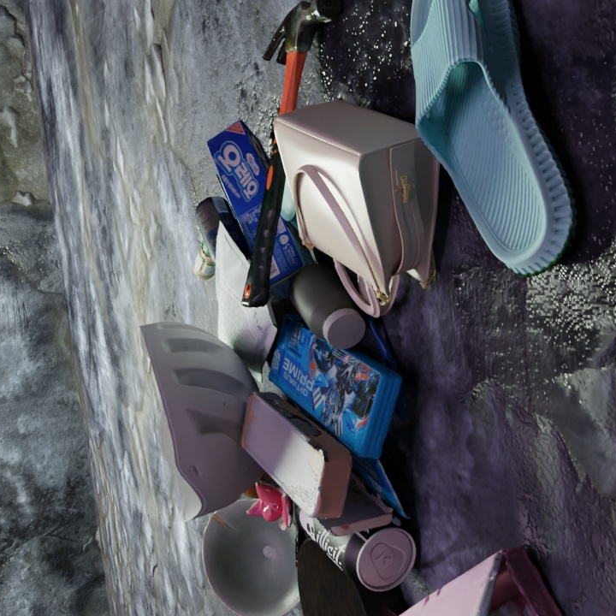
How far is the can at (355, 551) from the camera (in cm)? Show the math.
Endpoints: (297, 506), (381, 592)
Real span ≈ 13.2 cm
Span in the image = sqrt((381 - 297)^2 + (592 - 506)^2) = 120 px
Focal length ≈ 790 px
Depth = focal length * real span / span in the image = 790 * 13.2 / 120 = 86.9 cm
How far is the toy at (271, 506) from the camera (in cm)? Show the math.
Endpoints: (250, 506), (291, 524)
Real span ≈ 6.2 cm
Span in the image = sqrt((291 - 250)^2 + (524 - 506)^2) = 45 px
Depth = focal length * real span / span in the image = 790 * 6.2 / 45 = 108.8 cm
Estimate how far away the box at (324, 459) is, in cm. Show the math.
Endpoints: (250, 393), (381, 524)
Real span ≈ 20.3 cm
Span in the image = sqrt((381 - 250)^2 + (524 - 393)^2) = 185 px
Depth = focal length * real span / span in the image = 790 * 20.3 / 185 = 86.7 cm
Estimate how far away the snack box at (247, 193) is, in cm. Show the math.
Endpoints: (220, 132), (289, 294)
Real span ≈ 21.7 cm
Span in the image = sqrt((289 - 220)^2 + (294 - 132)^2) = 176 px
Depth = focal length * real span / span in the image = 790 * 21.7 / 176 = 97.4 cm
